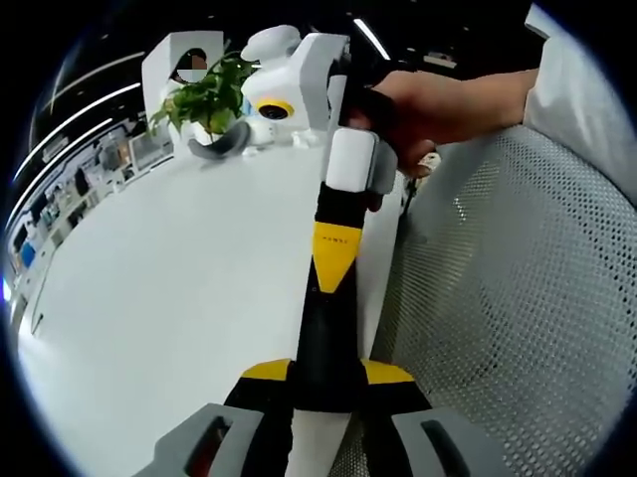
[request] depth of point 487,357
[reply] 7.7 centimeters or so.
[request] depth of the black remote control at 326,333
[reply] 12.3 centimeters or so.
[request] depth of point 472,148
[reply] 13.4 centimeters or so.
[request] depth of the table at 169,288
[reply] 16.6 centimeters or so.
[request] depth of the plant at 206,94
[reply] 35.8 centimeters or so.
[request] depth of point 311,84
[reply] 9.2 centimeters or so.
